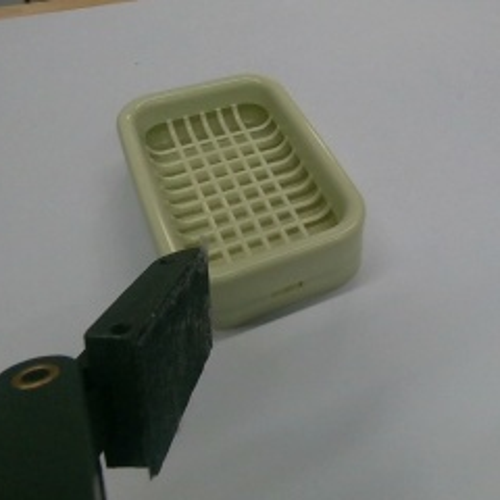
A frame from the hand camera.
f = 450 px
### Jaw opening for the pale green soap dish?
83 millimeters

